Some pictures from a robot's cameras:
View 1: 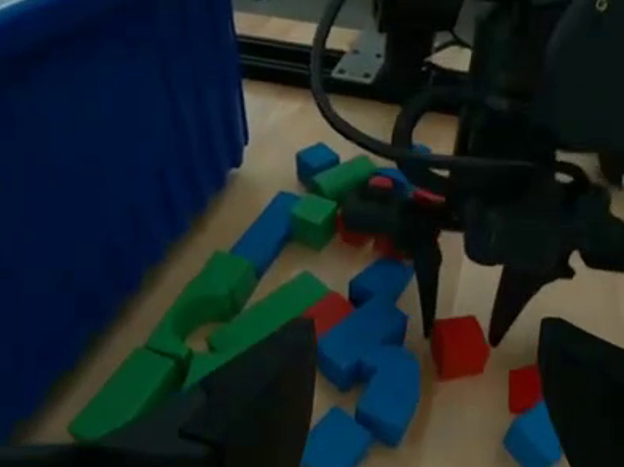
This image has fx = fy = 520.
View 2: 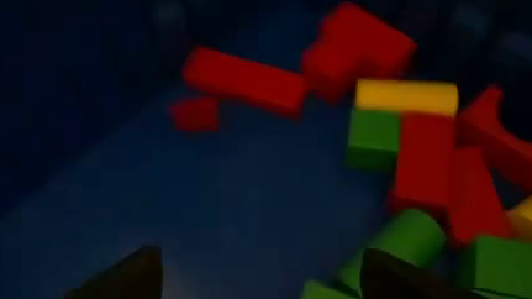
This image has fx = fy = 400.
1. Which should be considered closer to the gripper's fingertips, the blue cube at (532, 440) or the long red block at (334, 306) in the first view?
The blue cube
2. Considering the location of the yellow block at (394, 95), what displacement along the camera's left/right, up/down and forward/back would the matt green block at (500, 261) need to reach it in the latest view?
1.3 inches to the left; 3.9 inches up; 2.1 inches forward
